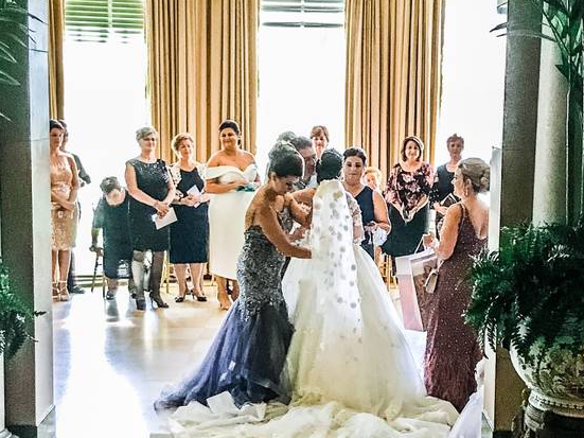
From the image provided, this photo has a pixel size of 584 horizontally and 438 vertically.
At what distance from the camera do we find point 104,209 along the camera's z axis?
883 cm

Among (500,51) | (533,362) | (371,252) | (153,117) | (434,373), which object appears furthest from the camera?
(153,117)

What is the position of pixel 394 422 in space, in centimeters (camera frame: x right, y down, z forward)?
(59, 117, 555)

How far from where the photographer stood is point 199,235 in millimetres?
9056

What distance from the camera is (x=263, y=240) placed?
5.94m

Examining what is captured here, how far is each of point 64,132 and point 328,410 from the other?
158 inches

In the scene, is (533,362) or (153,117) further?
(153,117)

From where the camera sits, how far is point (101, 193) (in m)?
9.02

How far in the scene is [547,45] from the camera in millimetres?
3932

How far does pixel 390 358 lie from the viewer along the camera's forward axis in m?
5.90

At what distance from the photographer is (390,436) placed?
533cm

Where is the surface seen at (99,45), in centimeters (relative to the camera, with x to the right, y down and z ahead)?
(-207, -186, 1008)

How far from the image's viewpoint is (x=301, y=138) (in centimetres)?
749

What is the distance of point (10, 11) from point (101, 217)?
5.41 meters

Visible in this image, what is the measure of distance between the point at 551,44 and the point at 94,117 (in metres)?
7.02

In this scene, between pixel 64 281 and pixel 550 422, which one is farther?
pixel 64 281

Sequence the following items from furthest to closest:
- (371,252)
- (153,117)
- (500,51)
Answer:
1. (153,117)
2. (371,252)
3. (500,51)

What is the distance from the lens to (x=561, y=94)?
384cm

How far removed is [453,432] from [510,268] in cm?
170

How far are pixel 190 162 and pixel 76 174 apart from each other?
109cm

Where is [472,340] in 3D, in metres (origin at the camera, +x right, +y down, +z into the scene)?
(1.09, 0.74, 5.80)

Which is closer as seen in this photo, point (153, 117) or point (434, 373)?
point (434, 373)

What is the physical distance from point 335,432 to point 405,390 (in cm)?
64
